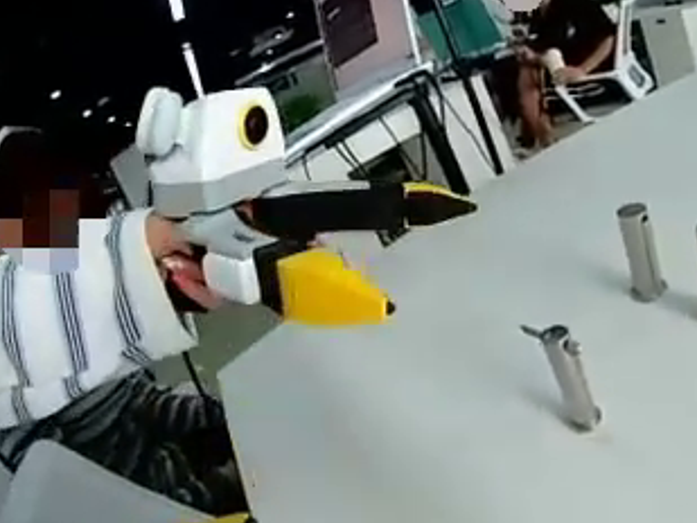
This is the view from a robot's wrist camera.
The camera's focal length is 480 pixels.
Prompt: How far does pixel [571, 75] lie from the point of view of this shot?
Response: roughly 1.91 meters

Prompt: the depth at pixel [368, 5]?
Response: roughly 0.70 meters

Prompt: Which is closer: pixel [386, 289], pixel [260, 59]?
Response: pixel [386, 289]

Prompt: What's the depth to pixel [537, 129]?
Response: roughly 2.15 meters

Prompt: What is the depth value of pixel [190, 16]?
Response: roughly 4.39 meters

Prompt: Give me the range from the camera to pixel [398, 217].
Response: roughly 0.30 meters

